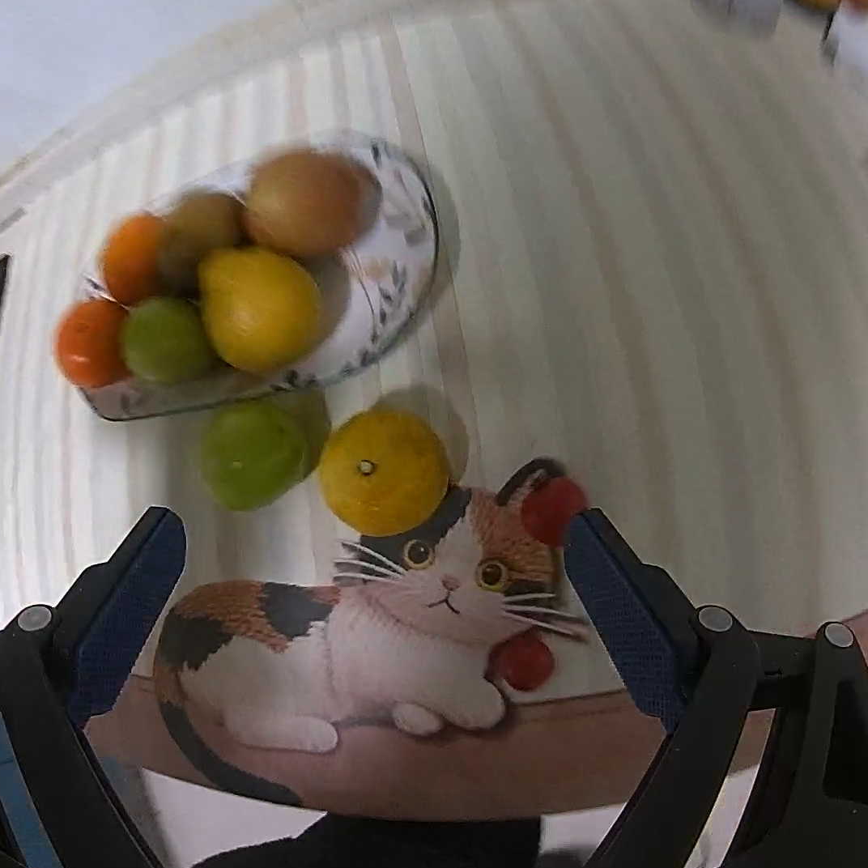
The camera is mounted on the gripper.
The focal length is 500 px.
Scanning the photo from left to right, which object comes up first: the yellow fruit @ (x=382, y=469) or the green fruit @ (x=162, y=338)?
the green fruit
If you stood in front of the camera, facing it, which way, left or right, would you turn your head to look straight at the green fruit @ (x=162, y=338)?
right
